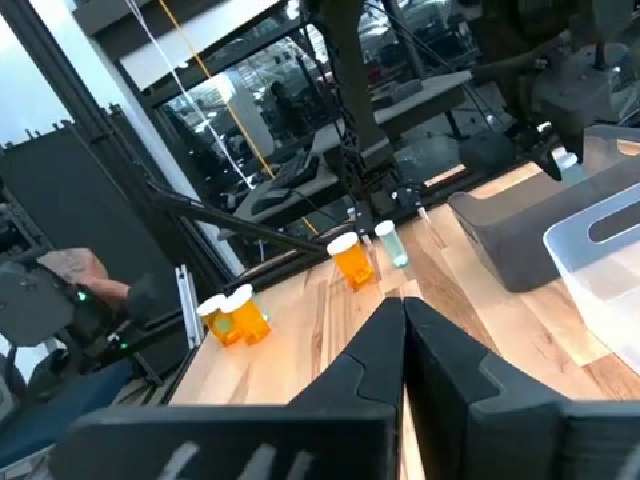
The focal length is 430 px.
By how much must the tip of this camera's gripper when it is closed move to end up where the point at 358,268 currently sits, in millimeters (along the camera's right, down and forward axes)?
(31, 21, 486)

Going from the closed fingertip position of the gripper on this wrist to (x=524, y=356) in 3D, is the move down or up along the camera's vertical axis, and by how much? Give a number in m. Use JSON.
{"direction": "down", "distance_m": 0.074}

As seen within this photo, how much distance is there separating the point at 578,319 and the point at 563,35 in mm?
258

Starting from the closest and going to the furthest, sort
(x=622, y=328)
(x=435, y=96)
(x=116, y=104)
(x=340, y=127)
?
1. (x=622, y=328)
2. (x=340, y=127)
3. (x=435, y=96)
4. (x=116, y=104)

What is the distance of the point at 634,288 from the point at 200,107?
3.66 meters

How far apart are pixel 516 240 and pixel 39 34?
737 millimetres

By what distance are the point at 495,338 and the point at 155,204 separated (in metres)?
0.59

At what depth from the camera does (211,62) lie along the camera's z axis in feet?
11.36

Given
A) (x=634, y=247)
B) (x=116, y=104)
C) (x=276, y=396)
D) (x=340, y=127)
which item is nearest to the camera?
(x=634, y=247)

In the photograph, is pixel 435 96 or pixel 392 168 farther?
pixel 435 96

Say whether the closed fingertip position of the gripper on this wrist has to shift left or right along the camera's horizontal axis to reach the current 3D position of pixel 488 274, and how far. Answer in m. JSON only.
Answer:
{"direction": "right", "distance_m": 0.163}

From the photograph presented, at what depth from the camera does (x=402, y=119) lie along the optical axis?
3.470 feet

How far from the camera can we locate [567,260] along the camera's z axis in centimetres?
31.6

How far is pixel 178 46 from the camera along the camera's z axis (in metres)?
3.40

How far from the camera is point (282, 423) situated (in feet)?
0.12

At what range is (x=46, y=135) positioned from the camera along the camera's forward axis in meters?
2.88

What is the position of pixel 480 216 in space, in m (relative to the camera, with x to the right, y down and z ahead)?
(0.185, -0.027, 0.481)

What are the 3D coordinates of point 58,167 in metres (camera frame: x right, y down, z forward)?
(-1.611, -0.451, 2.851)

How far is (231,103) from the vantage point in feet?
11.72

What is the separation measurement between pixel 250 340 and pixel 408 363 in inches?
21.79

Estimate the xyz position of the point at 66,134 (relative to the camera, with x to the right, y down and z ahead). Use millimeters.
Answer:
(-1607, -677, 2927)

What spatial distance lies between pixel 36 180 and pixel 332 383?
10.573ft

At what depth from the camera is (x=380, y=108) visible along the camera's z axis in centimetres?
119.0

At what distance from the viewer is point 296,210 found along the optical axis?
1.11 m

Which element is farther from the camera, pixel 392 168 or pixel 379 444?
pixel 392 168

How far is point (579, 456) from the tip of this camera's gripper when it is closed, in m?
0.07

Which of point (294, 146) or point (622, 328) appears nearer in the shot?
point (622, 328)
